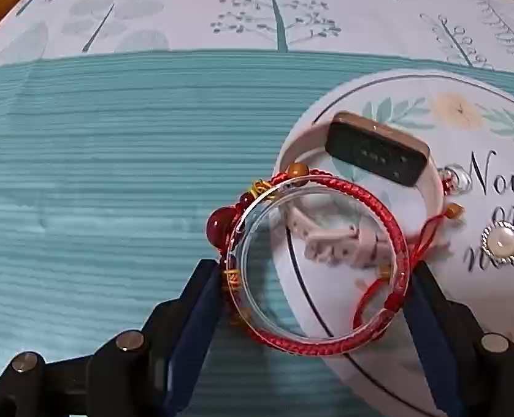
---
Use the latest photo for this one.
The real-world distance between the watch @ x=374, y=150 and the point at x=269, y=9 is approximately 15.0 centimeters.
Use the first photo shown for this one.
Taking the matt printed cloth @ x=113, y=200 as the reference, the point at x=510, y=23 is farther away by 10.6 centimeters.
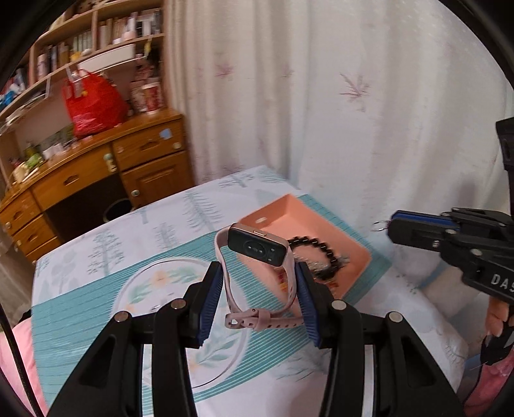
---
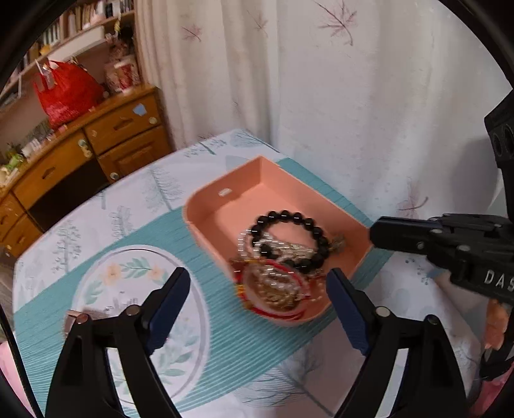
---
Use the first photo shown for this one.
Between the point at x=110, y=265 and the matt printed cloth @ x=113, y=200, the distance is 2.9 centimeters.
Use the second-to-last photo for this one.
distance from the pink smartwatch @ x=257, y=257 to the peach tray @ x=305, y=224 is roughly 21.8 centimeters
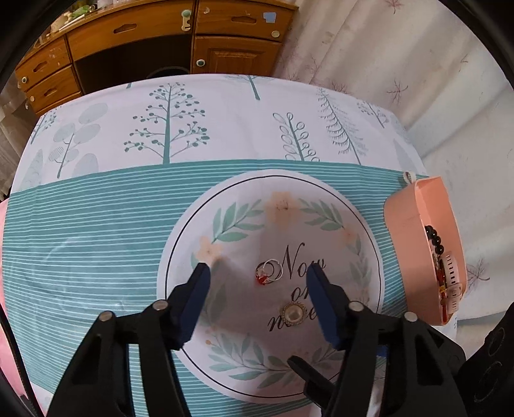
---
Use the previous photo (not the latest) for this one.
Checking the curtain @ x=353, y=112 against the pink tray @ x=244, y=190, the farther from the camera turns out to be the pink tray.
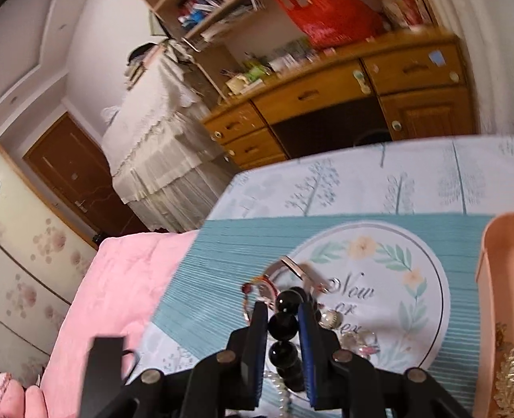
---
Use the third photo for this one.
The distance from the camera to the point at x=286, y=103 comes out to 26.4 centimeters.
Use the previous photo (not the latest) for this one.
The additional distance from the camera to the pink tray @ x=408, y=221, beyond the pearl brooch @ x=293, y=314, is 2.3 centimeters.
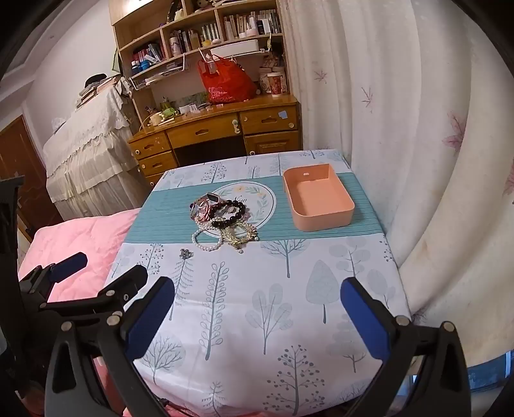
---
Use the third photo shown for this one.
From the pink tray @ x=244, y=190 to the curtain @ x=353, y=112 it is 17.7 centimeters.
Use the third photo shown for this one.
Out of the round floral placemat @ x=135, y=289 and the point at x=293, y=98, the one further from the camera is the point at x=293, y=98.
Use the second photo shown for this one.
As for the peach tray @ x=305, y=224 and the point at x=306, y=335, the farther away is the peach tray @ x=305, y=224.
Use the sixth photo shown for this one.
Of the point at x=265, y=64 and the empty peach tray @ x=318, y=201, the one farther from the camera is the point at x=265, y=64.
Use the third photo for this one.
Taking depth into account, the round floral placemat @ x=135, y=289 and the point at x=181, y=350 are 9.0 centimeters apart.
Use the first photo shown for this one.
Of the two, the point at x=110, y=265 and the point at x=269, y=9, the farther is the point at x=269, y=9.
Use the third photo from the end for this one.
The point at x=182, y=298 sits 7.9 centimeters from the camera.
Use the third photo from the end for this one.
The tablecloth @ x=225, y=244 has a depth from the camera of 14.4 centimeters.
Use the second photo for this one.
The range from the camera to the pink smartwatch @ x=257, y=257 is 13.7 centimeters.
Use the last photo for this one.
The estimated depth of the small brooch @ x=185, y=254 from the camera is 40.6 centimeters.
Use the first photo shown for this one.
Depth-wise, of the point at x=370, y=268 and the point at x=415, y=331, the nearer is the point at x=415, y=331.
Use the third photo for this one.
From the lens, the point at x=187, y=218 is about 19.4 centimeters away.
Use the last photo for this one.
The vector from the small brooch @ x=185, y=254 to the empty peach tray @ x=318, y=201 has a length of 32.9 centimeters.
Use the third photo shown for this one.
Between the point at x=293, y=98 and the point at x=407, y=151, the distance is 17.9 centimeters.
